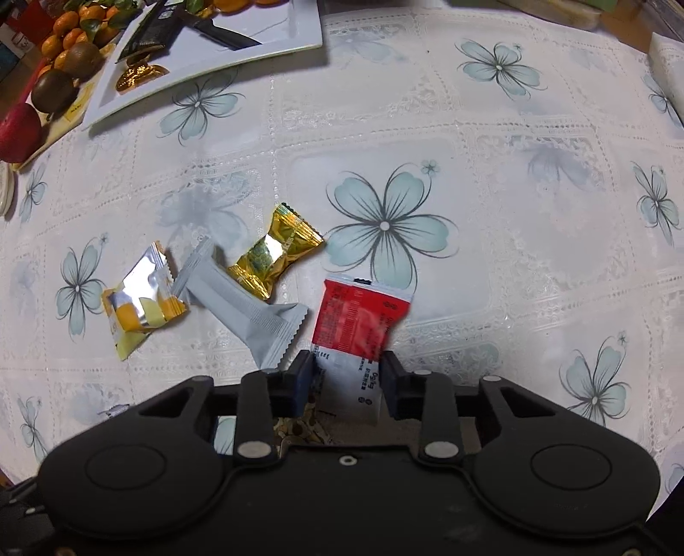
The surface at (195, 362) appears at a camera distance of 17 cm.
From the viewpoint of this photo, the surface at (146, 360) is 18 cm away.
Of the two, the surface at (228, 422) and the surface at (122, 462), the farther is the surface at (228, 422).
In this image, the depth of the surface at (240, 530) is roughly 4 cm.
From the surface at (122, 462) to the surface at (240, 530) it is 3 cm.
